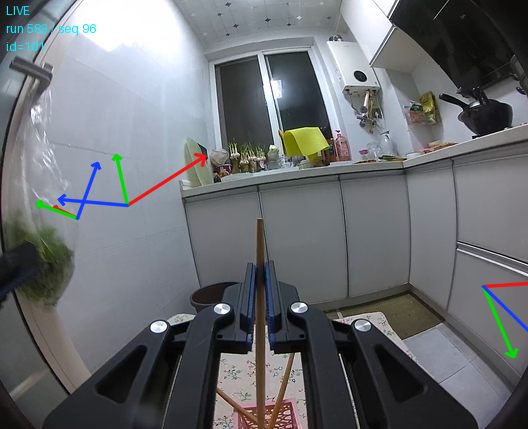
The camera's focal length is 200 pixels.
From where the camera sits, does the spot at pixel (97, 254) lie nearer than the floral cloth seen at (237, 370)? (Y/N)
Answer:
N.
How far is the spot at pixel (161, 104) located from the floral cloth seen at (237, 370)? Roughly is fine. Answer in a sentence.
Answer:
As the crow flies, the spot at pixel (161, 104) to the floral cloth seen at (237, 370) is 113 centimeters.
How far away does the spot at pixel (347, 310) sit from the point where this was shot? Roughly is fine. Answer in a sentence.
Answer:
The spot at pixel (347, 310) appears at a camera distance of 97 centimeters.
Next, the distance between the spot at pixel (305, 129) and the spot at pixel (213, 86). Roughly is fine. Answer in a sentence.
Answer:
The spot at pixel (213, 86) lies at a distance from the spot at pixel (305, 129) of about 110 centimeters.
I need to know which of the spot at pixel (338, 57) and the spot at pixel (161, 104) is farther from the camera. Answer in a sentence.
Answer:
For the spot at pixel (338, 57) versus the spot at pixel (161, 104), the deeper object is the spot at pixel (338, 57).
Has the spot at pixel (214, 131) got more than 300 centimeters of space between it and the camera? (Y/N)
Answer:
N.
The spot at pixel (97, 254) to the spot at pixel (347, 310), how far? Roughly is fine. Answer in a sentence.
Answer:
The vector from the spot at pixel (97, 254) to the spot at pixel (347, 310) has a length of 116 centimeters.
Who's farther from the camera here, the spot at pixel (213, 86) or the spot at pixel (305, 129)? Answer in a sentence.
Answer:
Measured from the camera, the farther of the spot at pixel (213, 86) and the spot at pixel (305, 129) is the spot at pixel (213, 86).
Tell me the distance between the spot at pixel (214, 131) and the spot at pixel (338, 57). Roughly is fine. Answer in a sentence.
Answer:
As the crow flies, the spot at pixel (214, 131) to the spot at pixel (338, 57) is 129 centimeters.
